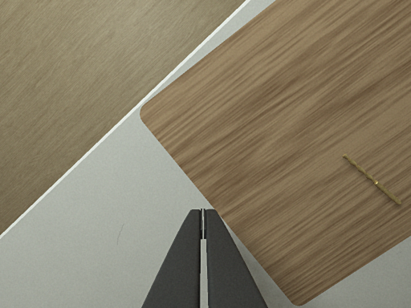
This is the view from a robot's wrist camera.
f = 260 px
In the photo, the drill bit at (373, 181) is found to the right of the gripper.
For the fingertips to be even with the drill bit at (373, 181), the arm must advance 2.6 cm.
